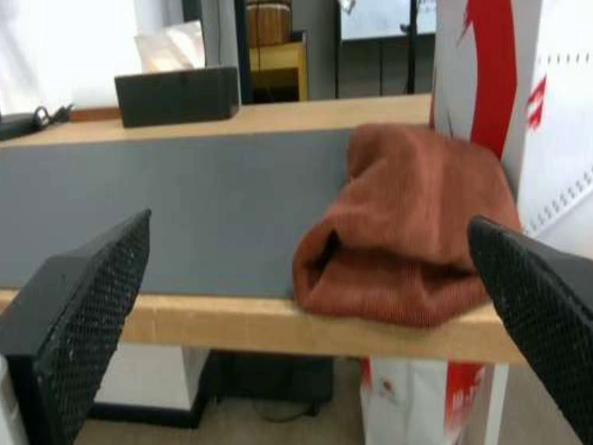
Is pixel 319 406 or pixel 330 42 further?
pixel 330 42

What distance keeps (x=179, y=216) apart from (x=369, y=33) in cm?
225.9

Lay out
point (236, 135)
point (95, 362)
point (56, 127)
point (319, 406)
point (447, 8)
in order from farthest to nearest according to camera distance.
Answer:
point (319, 406) → point (56, 127) → point (236, 135) → point (447, 8) → point (95, 362)

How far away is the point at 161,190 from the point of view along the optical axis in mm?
401

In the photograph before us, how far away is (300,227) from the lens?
30.2 centimetres

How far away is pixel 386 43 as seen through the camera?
8.343 ft

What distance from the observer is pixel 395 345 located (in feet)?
0.708

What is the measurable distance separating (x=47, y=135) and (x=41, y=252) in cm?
57.3

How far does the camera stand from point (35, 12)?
901mm

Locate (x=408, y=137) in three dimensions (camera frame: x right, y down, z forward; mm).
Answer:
(74, -42, 256)

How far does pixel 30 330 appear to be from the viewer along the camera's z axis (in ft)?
0.240

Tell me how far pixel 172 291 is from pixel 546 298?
19.8cm

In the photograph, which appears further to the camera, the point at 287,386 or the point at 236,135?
the point at 287,386

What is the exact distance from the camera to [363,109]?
0.744 m

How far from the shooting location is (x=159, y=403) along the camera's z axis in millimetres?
1172

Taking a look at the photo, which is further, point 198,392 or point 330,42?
point 330,42

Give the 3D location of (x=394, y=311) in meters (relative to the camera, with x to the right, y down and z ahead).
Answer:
(0.051, 0.035, 0.206)

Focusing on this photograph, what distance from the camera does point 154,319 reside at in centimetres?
22.3

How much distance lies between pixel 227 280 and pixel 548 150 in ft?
0.669

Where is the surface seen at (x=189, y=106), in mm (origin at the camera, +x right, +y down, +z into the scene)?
(-210, -172, 739)

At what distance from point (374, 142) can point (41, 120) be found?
2.688ft

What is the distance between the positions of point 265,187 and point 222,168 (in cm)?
9.6

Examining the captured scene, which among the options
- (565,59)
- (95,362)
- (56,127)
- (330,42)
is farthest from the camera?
(330,42)
